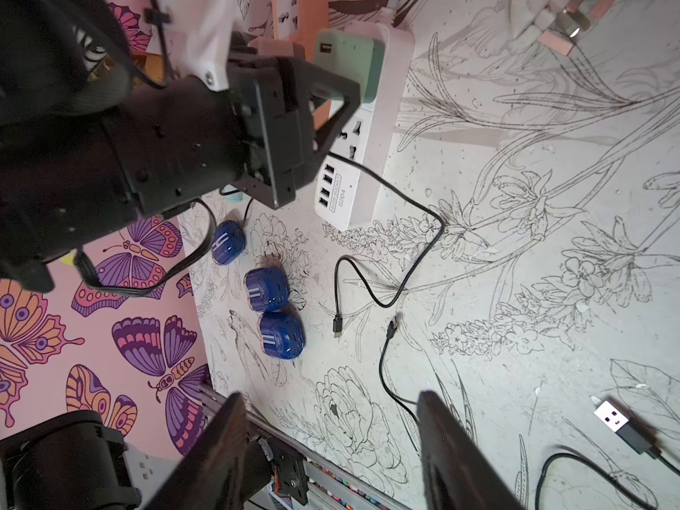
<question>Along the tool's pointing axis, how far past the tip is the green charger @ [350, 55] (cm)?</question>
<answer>~18.8 cm.</answer>
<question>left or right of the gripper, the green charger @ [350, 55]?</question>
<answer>Right.</answer>
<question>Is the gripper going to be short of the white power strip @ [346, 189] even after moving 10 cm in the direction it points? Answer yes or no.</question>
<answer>Yes.</answer>
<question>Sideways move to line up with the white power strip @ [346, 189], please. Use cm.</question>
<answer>1.2 cm to the right.</answer>
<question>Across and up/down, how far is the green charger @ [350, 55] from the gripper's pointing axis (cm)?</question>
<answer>1.1 cm to the right / 8.1 cm up.</answer>
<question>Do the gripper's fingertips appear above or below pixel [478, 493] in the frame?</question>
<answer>Above.</answer>
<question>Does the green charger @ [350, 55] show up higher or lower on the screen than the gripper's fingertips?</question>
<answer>Higher.</answer>
